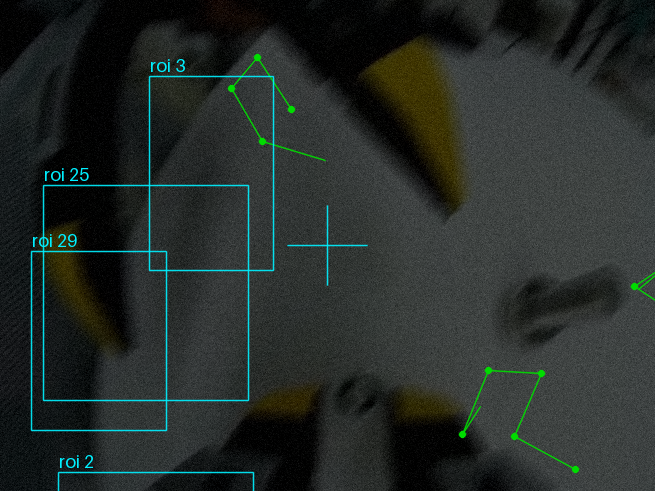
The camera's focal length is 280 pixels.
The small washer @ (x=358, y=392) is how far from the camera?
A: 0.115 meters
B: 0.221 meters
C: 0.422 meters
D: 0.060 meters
A: 0.115 meters

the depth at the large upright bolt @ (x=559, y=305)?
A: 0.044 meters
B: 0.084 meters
B: 0.084 meters

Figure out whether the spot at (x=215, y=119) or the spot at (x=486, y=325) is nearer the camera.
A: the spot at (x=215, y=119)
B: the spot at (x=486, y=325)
B: the spot at (x=486, y=325)

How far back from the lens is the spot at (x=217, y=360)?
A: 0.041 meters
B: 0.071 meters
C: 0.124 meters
C: 0.124 meters

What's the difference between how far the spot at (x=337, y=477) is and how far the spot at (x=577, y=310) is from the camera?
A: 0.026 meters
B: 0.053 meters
A: 0.026 meters

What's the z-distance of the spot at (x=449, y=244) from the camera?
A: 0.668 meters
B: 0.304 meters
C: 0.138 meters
C: 0.138 meters

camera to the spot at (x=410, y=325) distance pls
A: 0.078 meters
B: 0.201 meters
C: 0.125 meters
C: 0.125 meters

